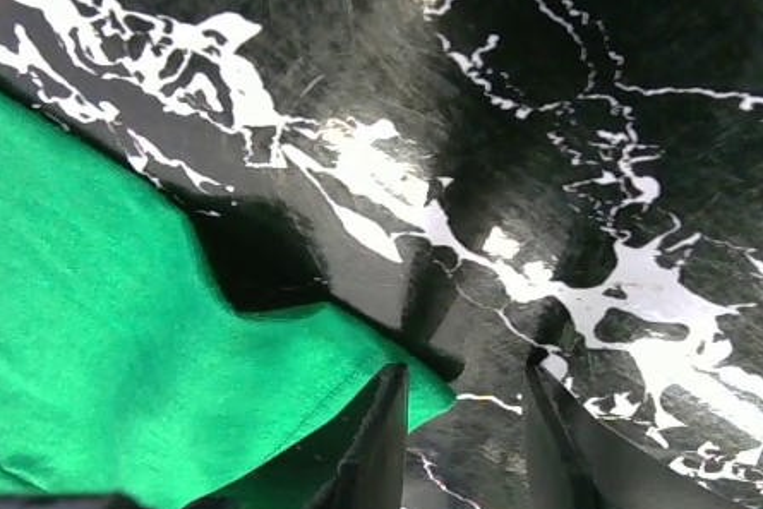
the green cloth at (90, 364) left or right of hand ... Left
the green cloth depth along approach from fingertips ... 2.0 cm
